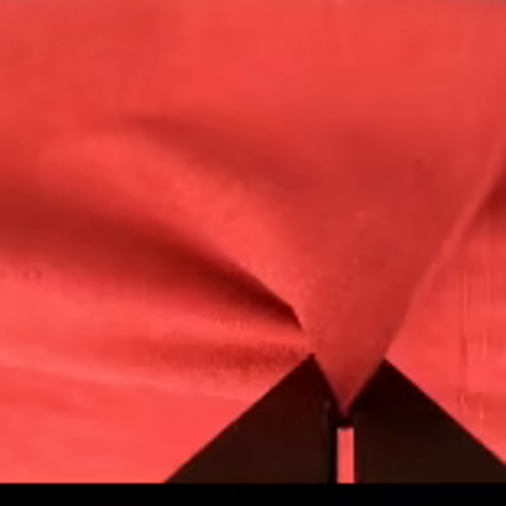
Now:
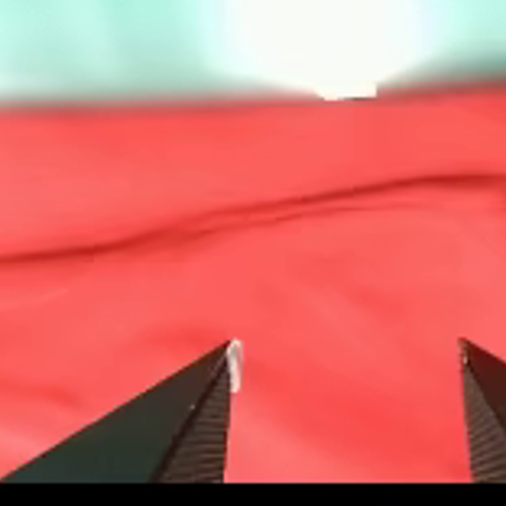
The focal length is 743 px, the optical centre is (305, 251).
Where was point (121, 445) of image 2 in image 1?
on the gripper
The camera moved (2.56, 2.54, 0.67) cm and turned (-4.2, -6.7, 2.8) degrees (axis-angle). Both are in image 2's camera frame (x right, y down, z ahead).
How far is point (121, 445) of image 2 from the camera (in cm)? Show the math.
Same point in image 1: it moves with the camera, so can't triangulate
Depth ≈ 11.4 cm
